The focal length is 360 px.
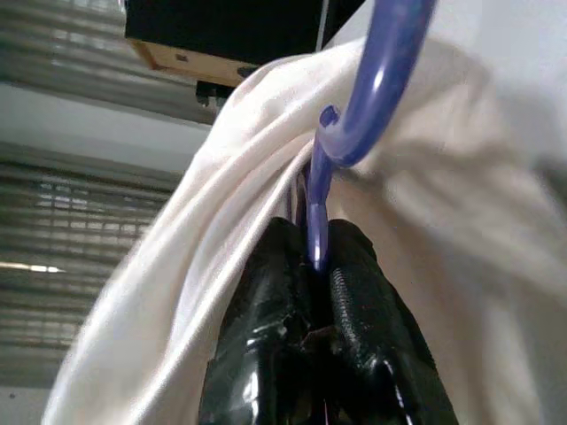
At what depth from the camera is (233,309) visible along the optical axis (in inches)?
2.63

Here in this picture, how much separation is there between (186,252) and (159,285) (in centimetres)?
1.2

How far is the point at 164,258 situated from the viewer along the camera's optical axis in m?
0.105

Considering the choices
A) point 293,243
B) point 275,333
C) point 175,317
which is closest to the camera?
point 275,333

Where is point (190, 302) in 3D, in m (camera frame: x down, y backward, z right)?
(0.025, -0.095, -0.025)

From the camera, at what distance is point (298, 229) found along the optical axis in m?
0.090

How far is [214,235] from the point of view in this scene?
0.325ft

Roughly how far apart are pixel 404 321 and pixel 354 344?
11mm

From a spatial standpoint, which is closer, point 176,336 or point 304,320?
point 304,320

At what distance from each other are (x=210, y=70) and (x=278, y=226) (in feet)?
2.647

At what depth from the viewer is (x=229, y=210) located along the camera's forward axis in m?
0.102

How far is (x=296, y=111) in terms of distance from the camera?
121mm

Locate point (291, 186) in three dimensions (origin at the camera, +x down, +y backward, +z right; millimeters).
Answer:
(-6, -102, 2)

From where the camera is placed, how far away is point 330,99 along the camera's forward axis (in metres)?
0.123

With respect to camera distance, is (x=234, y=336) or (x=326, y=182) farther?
(x=326, y=182)

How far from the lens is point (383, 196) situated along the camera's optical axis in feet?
0.396

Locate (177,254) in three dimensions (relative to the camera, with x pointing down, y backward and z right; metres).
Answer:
(0.014, -0.105, -0.031)

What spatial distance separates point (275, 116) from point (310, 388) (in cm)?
10.0

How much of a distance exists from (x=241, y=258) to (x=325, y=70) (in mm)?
87

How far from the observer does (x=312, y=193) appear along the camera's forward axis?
3.39 inches

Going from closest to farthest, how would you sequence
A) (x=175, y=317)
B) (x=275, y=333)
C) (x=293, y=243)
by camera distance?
(x=275, y=333)
(x=293, y=243)
(x=175, y=317)

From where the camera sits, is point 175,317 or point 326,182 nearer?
point 326,182
